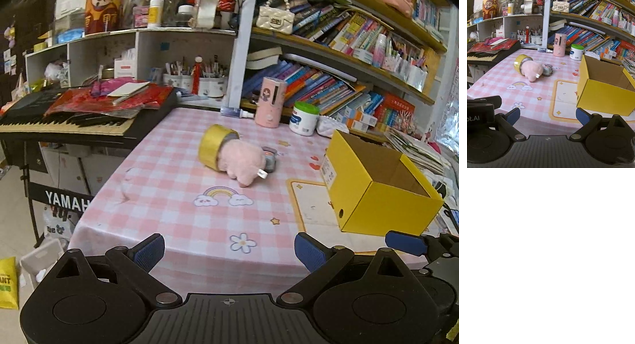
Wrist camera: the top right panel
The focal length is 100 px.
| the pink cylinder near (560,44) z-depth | 25.0 in |
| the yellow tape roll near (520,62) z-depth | 15.7 in |
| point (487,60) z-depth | 21.6 in |
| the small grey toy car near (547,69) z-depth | 17.5 in |
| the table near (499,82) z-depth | 15.3 in |
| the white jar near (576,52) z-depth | 25.1 in |
